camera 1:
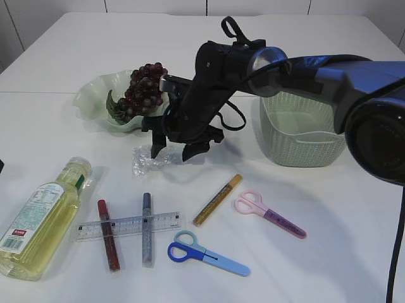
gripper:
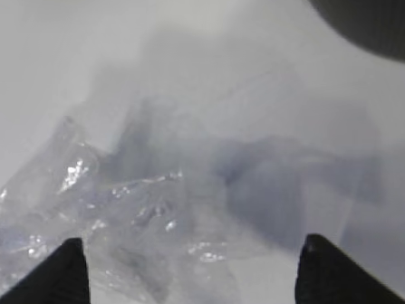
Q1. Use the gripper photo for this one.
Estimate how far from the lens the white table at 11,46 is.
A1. 17.2 cm

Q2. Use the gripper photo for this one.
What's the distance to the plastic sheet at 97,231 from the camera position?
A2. 15.9 cm

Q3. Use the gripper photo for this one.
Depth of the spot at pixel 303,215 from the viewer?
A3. 13.7 cm

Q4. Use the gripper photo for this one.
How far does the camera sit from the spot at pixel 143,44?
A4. 15.1 cm

